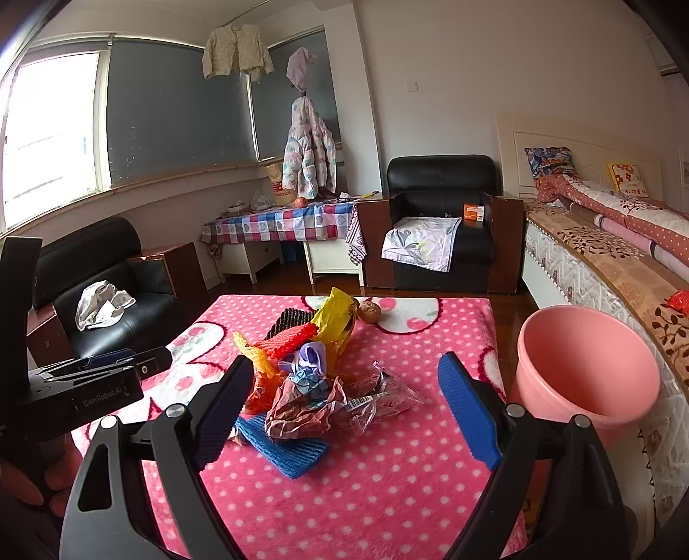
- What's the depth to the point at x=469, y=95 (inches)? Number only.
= 57.6
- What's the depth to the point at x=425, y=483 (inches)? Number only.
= 6.5
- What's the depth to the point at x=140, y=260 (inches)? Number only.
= 39.9
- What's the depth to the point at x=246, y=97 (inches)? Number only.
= 81.3
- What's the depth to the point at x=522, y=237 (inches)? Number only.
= 46.2
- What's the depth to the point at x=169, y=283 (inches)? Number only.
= 38.4
